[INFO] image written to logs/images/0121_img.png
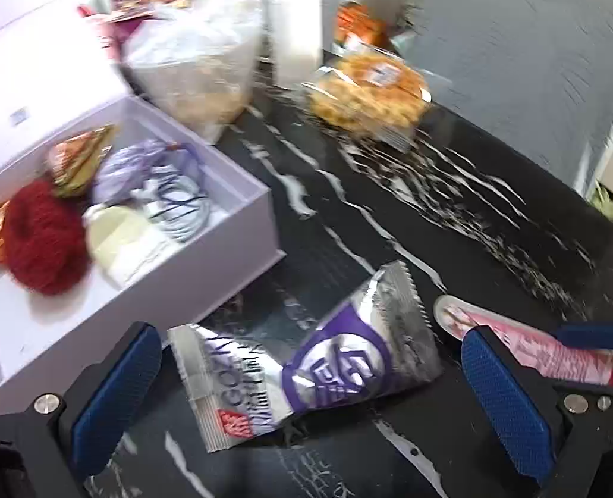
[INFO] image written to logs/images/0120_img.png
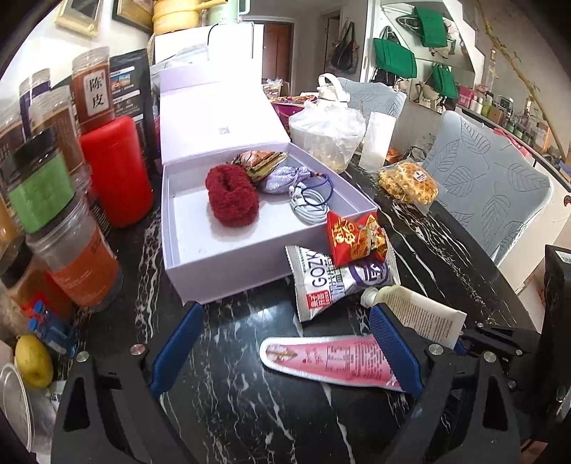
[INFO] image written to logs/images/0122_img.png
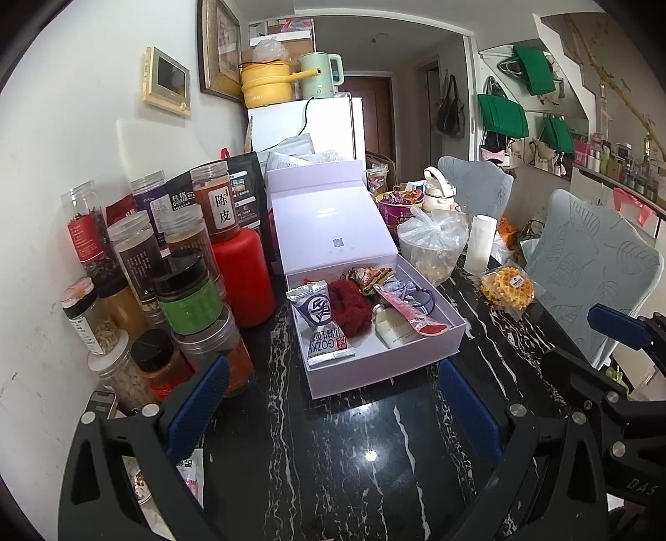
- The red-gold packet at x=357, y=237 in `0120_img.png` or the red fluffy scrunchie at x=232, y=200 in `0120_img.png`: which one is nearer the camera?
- The red-gold packet
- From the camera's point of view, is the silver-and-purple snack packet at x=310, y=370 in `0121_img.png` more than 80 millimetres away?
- Yep
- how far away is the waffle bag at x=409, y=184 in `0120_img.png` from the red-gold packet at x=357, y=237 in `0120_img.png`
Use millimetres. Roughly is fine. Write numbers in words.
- Two hundred seventeen millimetres
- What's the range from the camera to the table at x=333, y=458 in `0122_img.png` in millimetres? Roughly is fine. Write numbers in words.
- Two hundred thirty-three millimetres
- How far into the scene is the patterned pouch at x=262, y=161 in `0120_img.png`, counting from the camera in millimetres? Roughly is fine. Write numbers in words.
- Three hundred three millimetres
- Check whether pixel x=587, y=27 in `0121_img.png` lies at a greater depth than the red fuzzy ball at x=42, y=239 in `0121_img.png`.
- Yep
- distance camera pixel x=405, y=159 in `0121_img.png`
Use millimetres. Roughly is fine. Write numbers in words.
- Two hundred ninety-nine millimetres
